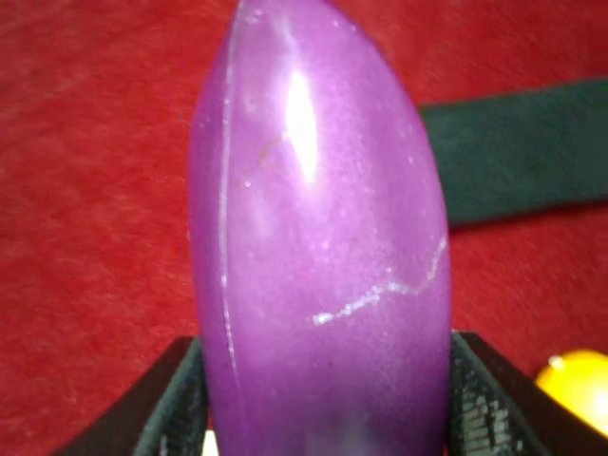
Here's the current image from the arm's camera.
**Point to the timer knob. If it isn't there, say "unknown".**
unknown

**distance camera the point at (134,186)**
28.3 cm

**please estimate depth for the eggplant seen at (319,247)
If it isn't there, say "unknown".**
9.2 cm

